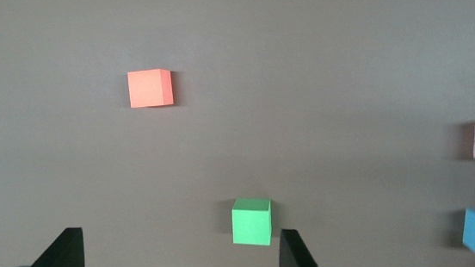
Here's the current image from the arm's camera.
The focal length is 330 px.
With 0.6m more along my pointing direction, would I still be short of the orange cube at <151, 88>?
[A] No
[B] Yes
A
With 0.2m more along my pointing direction, would I still be short of the green cube at <252, 220>?
[A] Yes
[B] No
A
Which way is the green cube at <252, 220> from the gripper, left or right?
[A] left
[B] right
B
